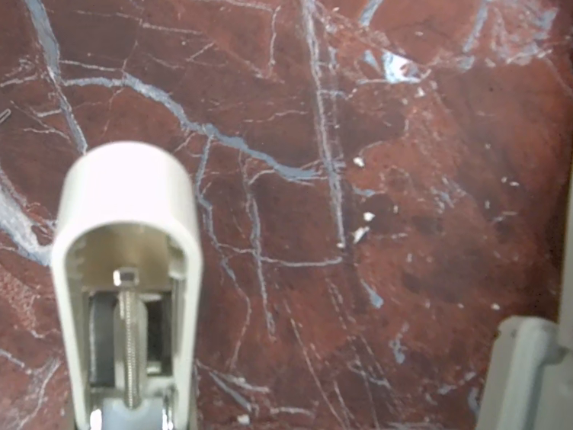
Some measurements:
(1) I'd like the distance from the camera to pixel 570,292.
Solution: 14.6 centimetres
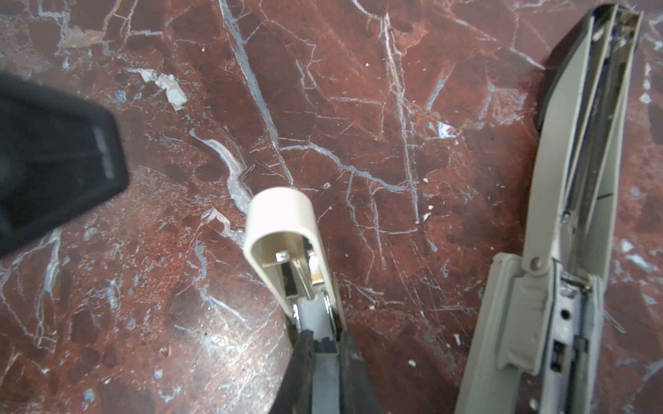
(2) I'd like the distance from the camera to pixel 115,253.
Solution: 13.9 centimetres
